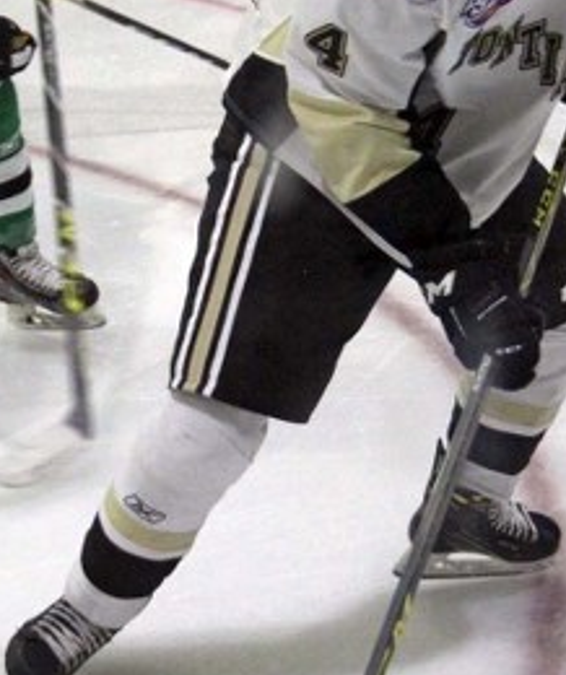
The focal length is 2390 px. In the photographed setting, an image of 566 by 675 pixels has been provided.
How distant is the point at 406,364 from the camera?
361 cm

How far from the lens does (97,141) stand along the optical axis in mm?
4674

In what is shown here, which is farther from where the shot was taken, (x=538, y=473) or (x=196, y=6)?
(x=196, y=6)

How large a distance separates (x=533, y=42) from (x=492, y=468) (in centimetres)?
64

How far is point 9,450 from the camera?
11.1 feet

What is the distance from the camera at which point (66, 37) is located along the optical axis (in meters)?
5.35

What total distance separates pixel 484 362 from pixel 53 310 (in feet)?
4.68

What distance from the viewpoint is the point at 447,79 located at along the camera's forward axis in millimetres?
2447

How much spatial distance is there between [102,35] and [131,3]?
194 millimetres

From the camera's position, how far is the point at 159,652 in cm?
282

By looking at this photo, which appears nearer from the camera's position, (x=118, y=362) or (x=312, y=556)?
(x=312, y=556)

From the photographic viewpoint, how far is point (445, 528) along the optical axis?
2960 millimetres

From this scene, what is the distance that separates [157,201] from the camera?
4.34 metres

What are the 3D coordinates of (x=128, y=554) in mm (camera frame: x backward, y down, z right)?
(-2622, 237, -169)

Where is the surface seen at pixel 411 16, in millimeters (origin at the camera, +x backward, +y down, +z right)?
(-2288, -308, 123)

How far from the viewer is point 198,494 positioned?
8.43ft

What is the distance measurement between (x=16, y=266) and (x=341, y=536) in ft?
3.11

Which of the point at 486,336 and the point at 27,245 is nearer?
the point at 486,336

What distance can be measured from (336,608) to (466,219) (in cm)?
71

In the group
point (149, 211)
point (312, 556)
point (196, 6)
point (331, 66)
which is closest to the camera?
point (331, 66)

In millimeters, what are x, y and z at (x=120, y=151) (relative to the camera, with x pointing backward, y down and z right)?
(-4608, -358, -313)

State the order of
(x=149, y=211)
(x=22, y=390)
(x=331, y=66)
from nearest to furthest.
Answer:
(x=331, y=66), (x=22, y=390), (x=149, y=211)

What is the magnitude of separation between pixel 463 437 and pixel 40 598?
0.70 m
